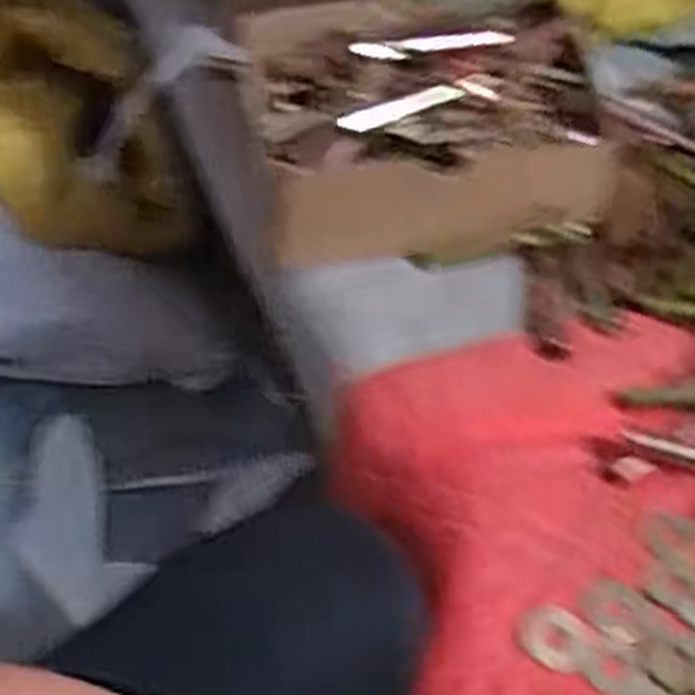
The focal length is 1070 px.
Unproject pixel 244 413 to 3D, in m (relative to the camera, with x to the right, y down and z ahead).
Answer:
(-0.102, 0.069, 1.100)

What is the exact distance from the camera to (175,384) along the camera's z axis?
1094 millimetres

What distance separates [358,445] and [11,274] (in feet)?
2.08

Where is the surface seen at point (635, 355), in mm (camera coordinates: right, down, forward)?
(142, 4, 518)

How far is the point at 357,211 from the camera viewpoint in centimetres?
58.4

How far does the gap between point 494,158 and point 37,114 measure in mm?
628

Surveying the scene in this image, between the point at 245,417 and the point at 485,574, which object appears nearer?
the point at 485,574

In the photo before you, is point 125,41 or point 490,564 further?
point 125,41

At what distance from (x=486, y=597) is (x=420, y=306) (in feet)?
0.70

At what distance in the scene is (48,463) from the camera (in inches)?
41.31

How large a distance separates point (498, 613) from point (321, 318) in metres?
0.24

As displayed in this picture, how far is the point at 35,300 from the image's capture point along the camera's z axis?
1.05 meters

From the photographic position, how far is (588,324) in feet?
1.81

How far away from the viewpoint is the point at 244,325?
109.2 centimetres

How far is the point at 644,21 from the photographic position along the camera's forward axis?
2.337 feet

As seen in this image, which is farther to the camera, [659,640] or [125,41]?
[125,41]

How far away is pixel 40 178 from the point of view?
1.08 metres

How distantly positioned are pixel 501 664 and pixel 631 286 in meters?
0.24

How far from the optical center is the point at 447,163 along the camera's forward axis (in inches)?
22.03

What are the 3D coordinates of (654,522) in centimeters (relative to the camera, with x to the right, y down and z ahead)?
(13.4, 7.6, 45.4)

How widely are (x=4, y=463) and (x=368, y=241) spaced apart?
600 mm
